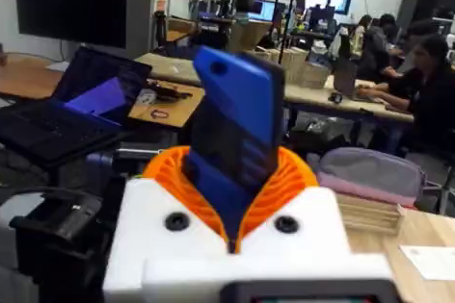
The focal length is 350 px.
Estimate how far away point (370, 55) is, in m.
4.494
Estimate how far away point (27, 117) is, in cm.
93.9
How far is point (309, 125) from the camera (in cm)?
293.0
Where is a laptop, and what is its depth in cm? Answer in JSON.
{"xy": [51, 128], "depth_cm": 90.1}
